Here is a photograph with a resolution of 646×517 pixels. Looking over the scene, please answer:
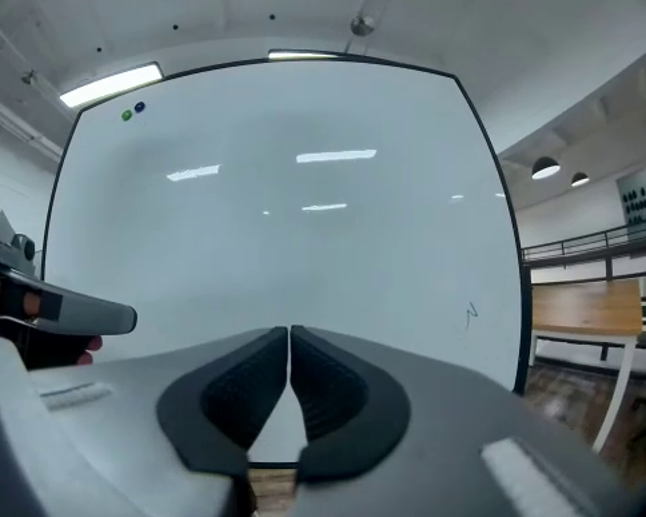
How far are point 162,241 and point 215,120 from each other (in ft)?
0.849

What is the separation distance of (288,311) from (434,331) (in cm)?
25.9

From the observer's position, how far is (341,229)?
330mm

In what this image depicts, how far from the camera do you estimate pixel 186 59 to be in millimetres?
1260

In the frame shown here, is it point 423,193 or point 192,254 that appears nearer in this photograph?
point 192,254

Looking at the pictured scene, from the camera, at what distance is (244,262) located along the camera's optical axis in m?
0.302

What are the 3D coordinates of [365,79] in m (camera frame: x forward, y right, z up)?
(0.364, 0.116, 0.406)

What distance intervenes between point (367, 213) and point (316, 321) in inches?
7.66

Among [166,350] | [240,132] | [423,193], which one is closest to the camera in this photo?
[166,350]

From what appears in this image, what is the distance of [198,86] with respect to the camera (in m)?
0.301

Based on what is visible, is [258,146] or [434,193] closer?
[258,146]

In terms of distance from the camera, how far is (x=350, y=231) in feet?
1.091

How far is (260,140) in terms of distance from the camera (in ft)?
1.039

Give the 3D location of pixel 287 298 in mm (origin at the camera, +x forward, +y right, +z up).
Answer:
(311, -53, -63)

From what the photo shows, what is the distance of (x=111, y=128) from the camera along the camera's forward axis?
0.260 metres

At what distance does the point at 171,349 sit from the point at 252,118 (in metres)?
0.452

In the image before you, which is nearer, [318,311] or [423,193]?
[318,311]

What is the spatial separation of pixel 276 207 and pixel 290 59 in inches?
15.37

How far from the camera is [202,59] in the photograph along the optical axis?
133.8 centimetres

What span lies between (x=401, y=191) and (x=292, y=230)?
0.209m

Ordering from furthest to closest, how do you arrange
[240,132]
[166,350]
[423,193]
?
1. [423,193]
2. [240,132]
3. [166,350]

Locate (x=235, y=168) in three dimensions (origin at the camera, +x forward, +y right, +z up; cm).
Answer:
(30.7, -15.0, 15.5)

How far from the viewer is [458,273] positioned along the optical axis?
36.3 centimetres
